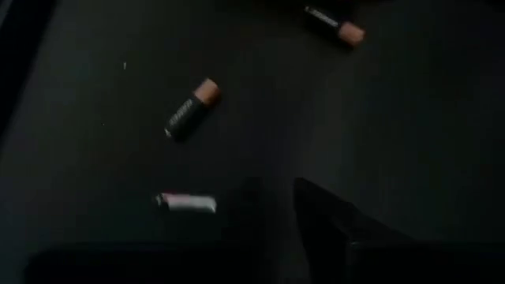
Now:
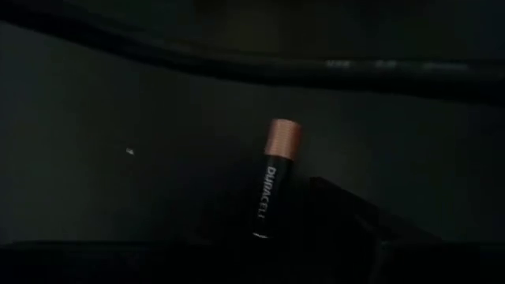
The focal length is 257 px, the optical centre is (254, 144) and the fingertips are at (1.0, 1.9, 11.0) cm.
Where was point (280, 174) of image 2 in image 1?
[193, 108]
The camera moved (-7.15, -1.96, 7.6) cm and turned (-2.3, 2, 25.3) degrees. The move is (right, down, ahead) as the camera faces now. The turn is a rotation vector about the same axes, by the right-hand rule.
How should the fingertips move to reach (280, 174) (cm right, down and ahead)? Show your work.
Same point in image 1: (193, 108)
Lens distortion: small
Corrected for the turn = (193, 108) rotated by (2.3, -2, -25.3) degrees = (171, 129)
Parallax in x = 171 − 280 = -109 px
Pixels from centre = 171 − 254 = -83 px
Depth = (focal length × move right − pixels from centre × move ahead) ÷ parallax = (257 × (-7.15) − (-83) × 7.6) ÷ (-109) = (-1837.55 − (-630.8)) ÷ (-109) = -1206.75 ÷ (-109) = 11.1 cm
Right of the camera = (x − centre x) × depth ÷ focal length = (280 − 254) × 11.1 ÷ 257 = 1.1 cm
Down from the camera = (y − centre y) × depth ÷ focal length = (174 − 144) × 11.1 ÷ 257 = 1.3 cm
Offset = (right, down, depth) − fingertips = (1.1, 1.3, 11.1) − (1.0, 1.9, 11.0) = (0.1, -0.6, 0.1) cm
Between the fingers? yes
